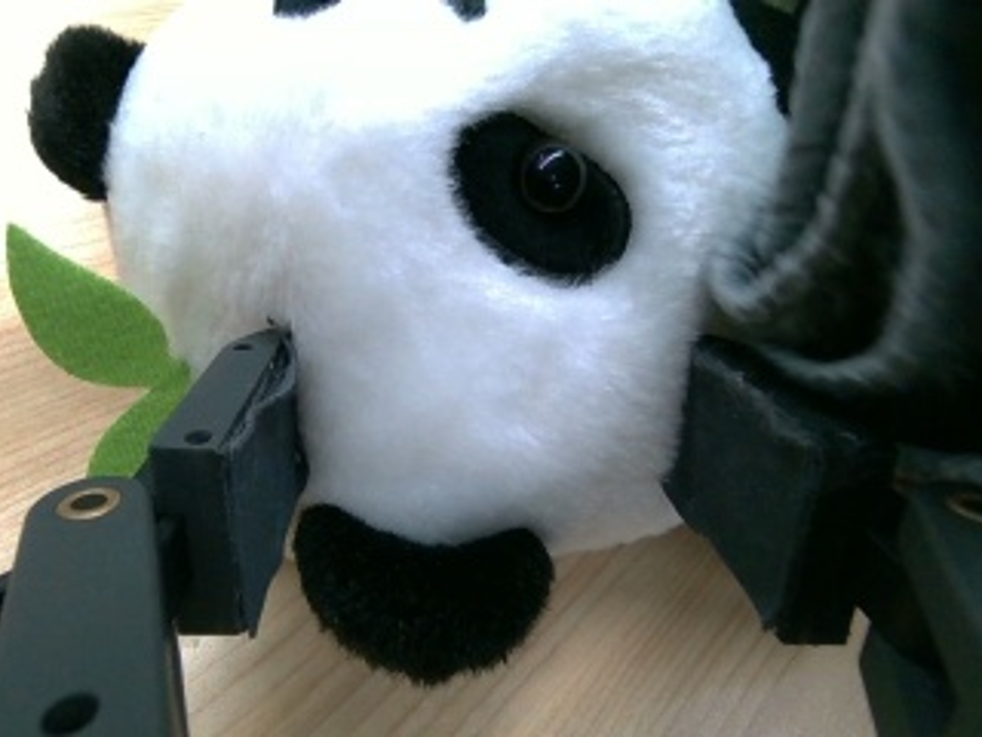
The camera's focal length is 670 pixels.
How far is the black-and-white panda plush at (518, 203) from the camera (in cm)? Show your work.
Real size ~ 7.4 cm
Edges: (294, 339), (759, 58)
Size in pixels = sqrt((759 - 294)**2 + (339 - 58)**2) = 543 px
Depth = focal length * real size / size in pixels = 670 * 7.4 / 543 = 9.1 cm
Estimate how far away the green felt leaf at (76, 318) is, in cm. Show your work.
Real size ~ 3.6 cm
Edges: (10, 280), (172, 374)
Size in pixels = sqrt((172 - 10)**2 + (374 - 280)**2) = 187 px
Depth = focal length * real size / size in pixels = 670 * 3.6 / 187 = 12.9 cm
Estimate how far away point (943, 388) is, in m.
0.062
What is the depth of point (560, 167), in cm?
8.4
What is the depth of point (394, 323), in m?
0.101
